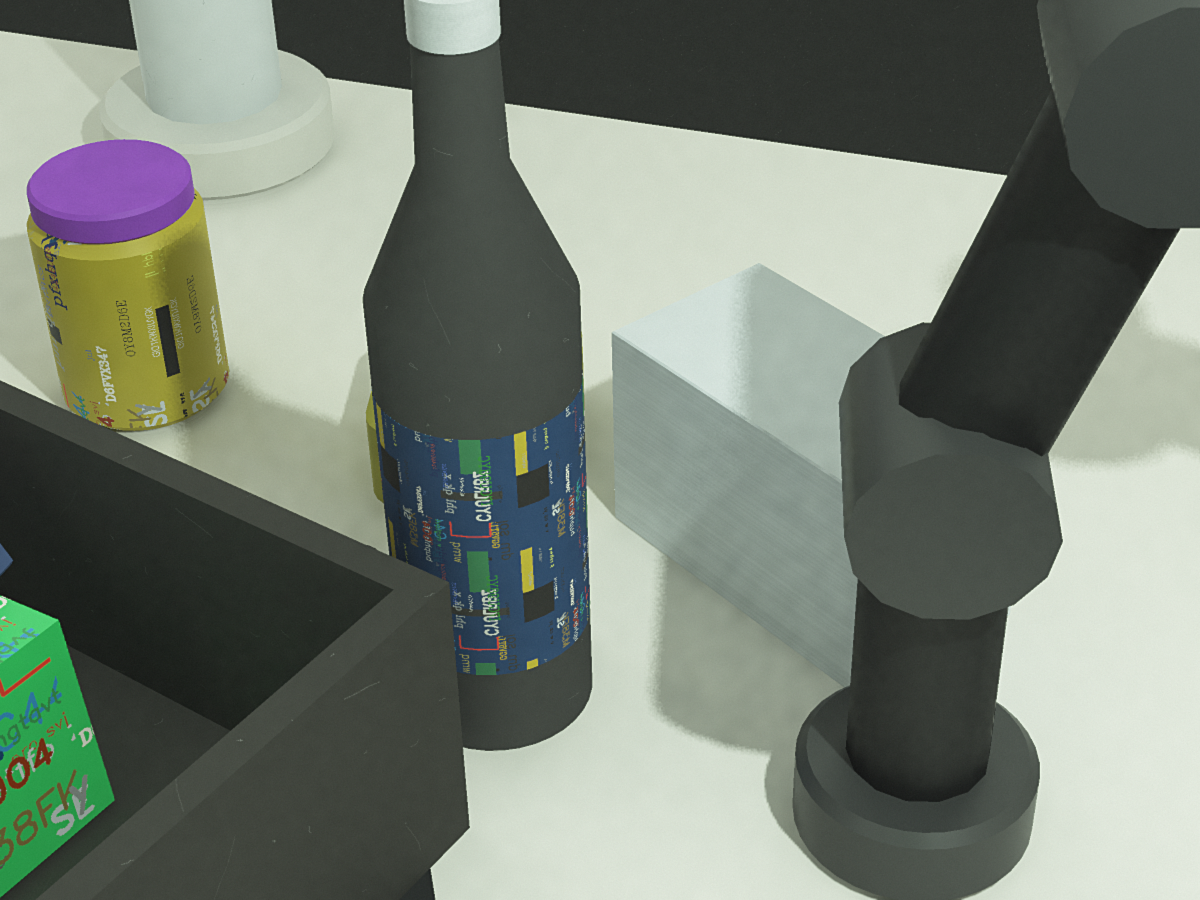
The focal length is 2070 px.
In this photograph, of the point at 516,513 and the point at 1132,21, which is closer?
the point at 1132,21

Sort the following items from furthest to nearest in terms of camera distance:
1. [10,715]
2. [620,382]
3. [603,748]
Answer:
[620,382], [603,748], [10,715]

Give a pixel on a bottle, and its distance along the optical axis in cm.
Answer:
(483, 393), 70.2 cm

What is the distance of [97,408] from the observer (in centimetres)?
96.6

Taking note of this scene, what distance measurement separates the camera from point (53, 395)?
1002 millimetres

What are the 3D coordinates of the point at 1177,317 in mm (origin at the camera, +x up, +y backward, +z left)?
(66, -1036, -289)

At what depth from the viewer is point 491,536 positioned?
0.739 meters

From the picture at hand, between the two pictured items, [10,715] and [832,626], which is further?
[832,626]

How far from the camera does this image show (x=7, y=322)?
1.055 meters

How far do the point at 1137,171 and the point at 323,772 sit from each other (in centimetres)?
31.7

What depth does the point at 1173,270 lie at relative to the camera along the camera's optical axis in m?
1.072

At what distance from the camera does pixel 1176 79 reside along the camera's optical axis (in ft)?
1.792

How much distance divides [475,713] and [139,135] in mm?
488

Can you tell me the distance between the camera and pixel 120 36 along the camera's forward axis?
3.105 m

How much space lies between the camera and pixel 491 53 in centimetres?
66.0

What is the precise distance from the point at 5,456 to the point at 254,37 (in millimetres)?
406

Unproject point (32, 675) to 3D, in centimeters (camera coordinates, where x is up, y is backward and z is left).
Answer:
(-7.9, -72.6, 19.9)

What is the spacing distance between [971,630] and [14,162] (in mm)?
720
